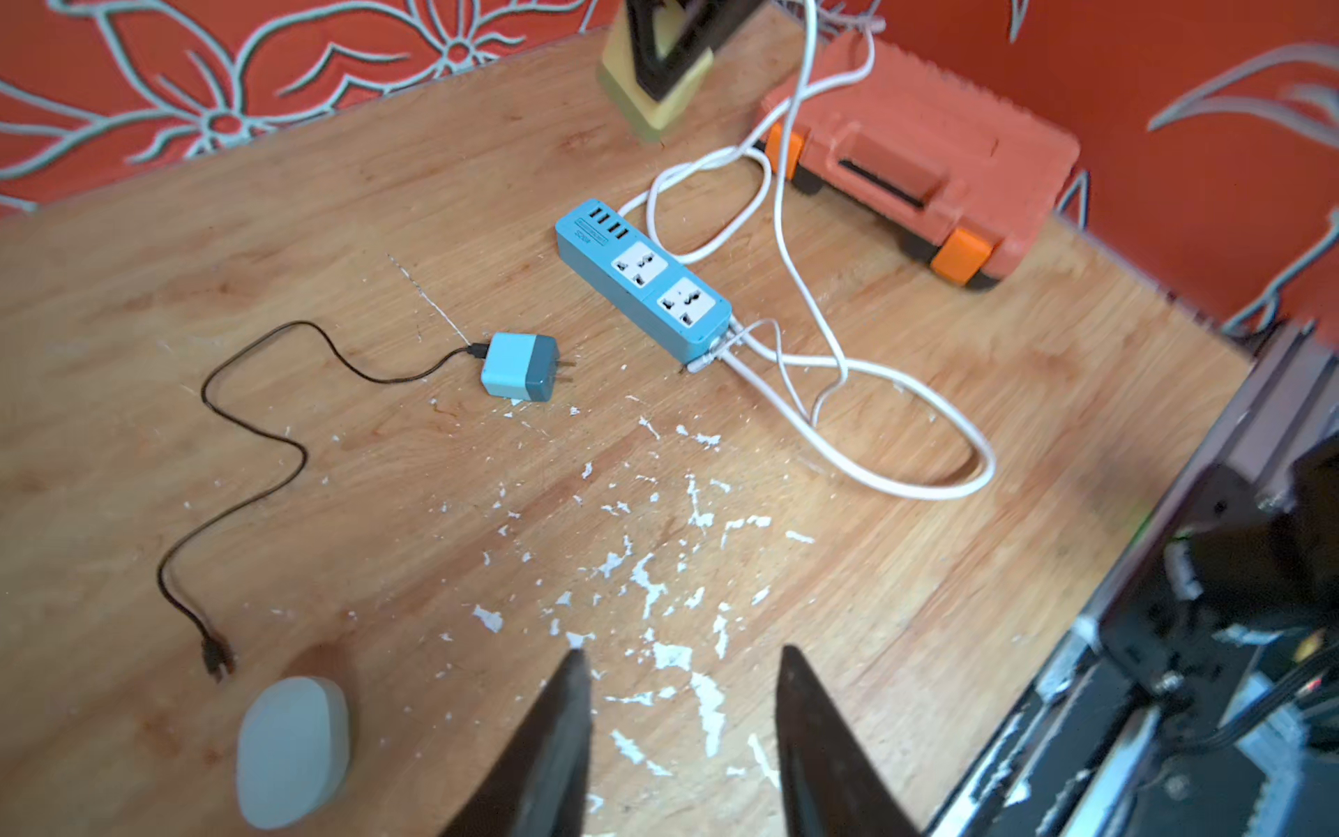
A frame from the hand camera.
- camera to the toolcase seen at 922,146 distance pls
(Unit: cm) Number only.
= 42.8
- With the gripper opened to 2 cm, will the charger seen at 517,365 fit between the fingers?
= No.
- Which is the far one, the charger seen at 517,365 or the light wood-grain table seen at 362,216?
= light wood-grain table
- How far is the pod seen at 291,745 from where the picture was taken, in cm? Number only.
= 22.8
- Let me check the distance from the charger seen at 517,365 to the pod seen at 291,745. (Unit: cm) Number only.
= 22.1
